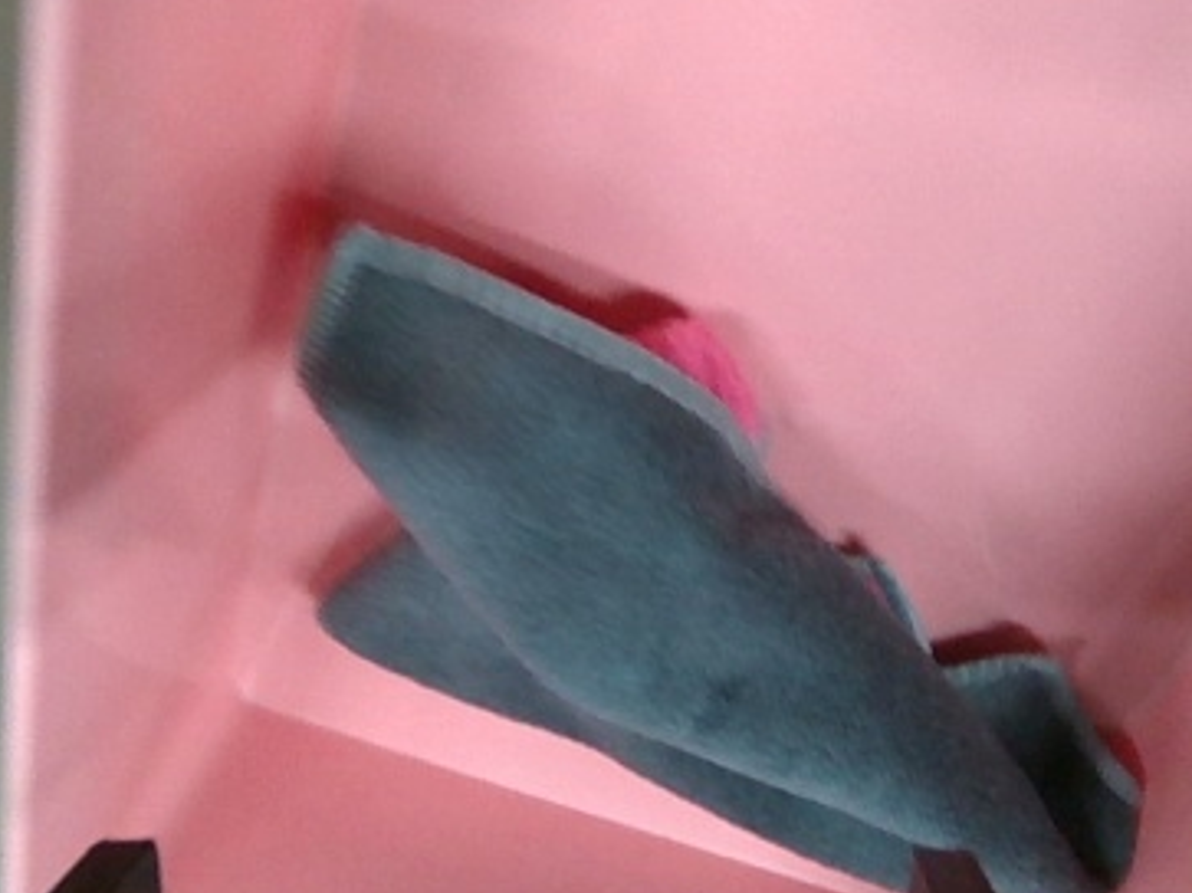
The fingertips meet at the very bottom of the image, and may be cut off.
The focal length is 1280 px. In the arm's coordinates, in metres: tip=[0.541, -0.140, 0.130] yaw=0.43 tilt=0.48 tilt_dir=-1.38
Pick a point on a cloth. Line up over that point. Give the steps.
Cloth: at (691, 612)
Where the gripper would land: (630, 456)
Offset right in the image ~ 0.013 m
Offset up in the image ~ -0.030 m
Image right, in the arm's axes = (cos(yaw), sin(yaw)) = (cos(0.43), sin(0.43)) = (0.909, 0.417)
Image up, in the arm's axes = (-sin(yaw), cos(yaw)) = (-0.417, 0.909)
Move = offset right * image right + offset up * image up = 0.013 * (0.909, 0.417) + (-0.030) * (-0.417, 0.909) = (0.024, -0.022) m
New position = tip + move = (0.541, -0.140) + (0.024, -0.022) = (0.565, -0.162) m
Distance to move = sqrt(0.024**2 + (-0.022)**2) = 0.033 m
Lined up already (within 0.02 m)? 0.033 >= 0.02, so no
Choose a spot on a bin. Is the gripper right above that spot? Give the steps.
Bin: at (953, 18)
Where the gripper would land: (630, 456)
Offset right in the image ~ 0.053 m
Offset up in the image ~ 0.076 m
Image right, in the arm's axes = (cos(yaw), sin(yaw)) = (cos(0.43), sin(0.43)) = (0.909, 0.417)
Image up, in the arm's axes = (-sin(yaw), cos(yaw)) = (-0.417, 0.909)
Move = offset right * image right + offset up * image up = 0.053 * (0.909, 0.417) + 0.076 * (-0.417, 0.909) = (0.016, 0.091) m
New position = tip + move = (0.541, -0.140) + (0.016, 0.091) = (0.557, -0.049) m
Distance to move = sqrt(0.016**2 + 0.091**2) = 0.092 m
Lined up (within 0.02 m)? 0.092 >= 0.02, so no
